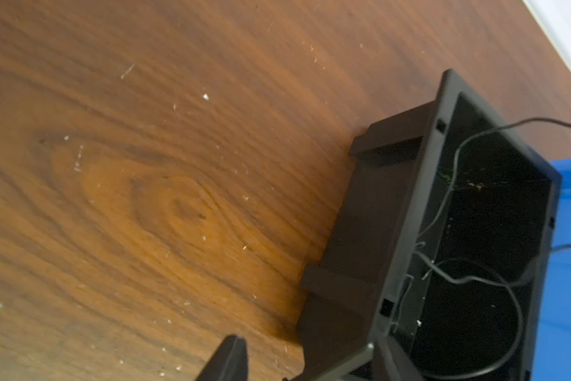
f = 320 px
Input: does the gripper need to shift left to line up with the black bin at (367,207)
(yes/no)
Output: no
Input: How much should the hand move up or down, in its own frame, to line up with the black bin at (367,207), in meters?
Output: down by 0.022 m
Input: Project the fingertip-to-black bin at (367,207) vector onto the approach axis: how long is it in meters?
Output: about 0.099 m
